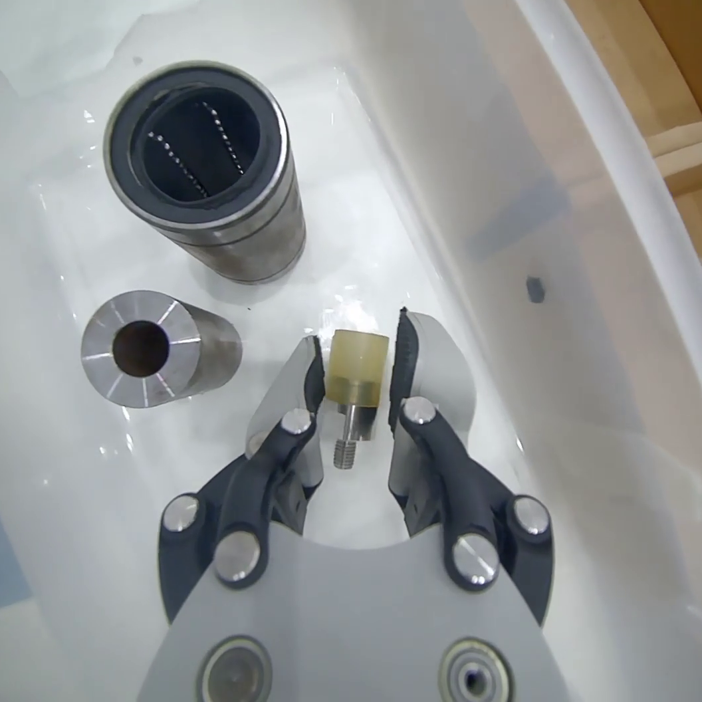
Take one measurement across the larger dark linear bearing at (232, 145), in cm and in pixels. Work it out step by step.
Physical span ≈ 4.9 cm
Edges: (168, 236), (270, 94)
Span in the image = √((270 - 168)² + (236 - 94)²) = 175 px
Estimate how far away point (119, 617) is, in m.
0.140
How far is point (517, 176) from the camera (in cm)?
10.6
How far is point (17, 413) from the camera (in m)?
0.140
